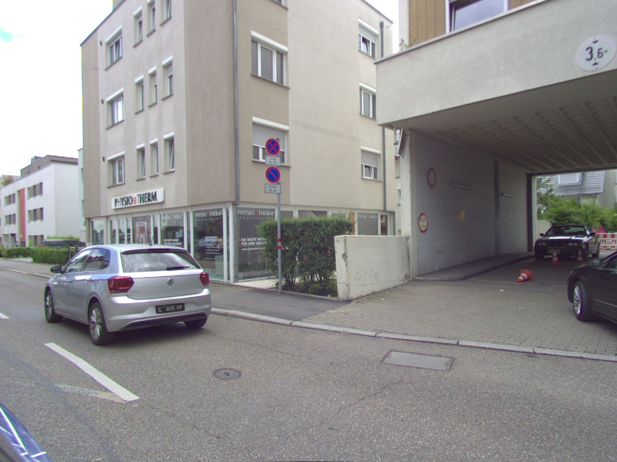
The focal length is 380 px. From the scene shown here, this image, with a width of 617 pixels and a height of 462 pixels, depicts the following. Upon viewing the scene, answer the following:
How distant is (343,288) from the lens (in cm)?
974

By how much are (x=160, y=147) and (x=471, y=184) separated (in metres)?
11.6

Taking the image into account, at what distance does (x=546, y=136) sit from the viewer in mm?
11298

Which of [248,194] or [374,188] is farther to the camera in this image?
[374,188]

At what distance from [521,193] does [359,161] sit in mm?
7909

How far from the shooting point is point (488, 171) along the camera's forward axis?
580 inches

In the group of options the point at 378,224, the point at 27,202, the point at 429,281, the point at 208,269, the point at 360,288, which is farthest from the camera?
the point at 27,202

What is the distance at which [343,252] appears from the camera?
826 centimetres

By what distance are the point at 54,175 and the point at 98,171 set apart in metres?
26.4

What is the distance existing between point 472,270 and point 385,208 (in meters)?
7.30

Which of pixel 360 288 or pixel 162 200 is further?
pixel 162 200

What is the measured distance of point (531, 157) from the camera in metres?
14.7

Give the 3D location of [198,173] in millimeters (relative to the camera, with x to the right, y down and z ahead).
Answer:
(-3720, -1881, 13022)

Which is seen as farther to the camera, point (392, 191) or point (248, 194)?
point (392, 191)

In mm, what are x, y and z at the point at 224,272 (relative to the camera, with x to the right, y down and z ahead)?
(-1219, 580, 5623)

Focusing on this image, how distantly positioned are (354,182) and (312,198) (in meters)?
2.81

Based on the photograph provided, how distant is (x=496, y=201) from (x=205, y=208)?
11192 mm

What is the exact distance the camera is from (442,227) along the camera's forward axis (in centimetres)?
1155

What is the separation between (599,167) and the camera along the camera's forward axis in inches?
668

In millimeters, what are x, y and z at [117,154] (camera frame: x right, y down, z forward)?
(-8748, -3394, 17733)

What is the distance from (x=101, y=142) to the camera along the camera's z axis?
19.2 metres

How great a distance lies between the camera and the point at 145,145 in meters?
15.8

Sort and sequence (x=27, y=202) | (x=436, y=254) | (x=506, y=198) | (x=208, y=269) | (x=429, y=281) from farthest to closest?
(x=27, y=202) → (x=506, y=198) → (x=436, y=254) → (x=429, y=281) → (x=208, y=269)
